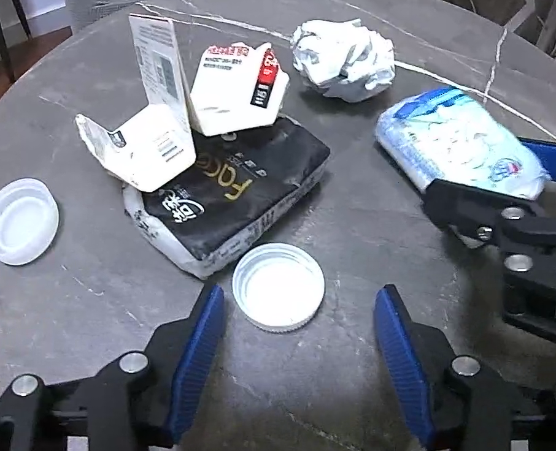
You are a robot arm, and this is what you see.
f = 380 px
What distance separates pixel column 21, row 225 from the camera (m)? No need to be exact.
0.14 meters
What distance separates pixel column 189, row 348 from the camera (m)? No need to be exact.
0.09 meters
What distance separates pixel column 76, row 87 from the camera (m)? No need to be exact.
0.20 meters
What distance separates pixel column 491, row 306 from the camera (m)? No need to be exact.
0.13 meters
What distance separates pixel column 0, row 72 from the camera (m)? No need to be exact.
1.10 meters
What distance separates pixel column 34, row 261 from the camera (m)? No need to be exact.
0.14 meters
